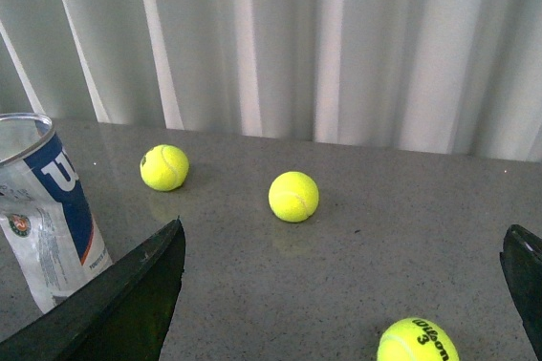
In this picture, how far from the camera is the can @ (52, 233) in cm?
About 30.3 cm

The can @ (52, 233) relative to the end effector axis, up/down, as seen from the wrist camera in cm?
14.2 cm down

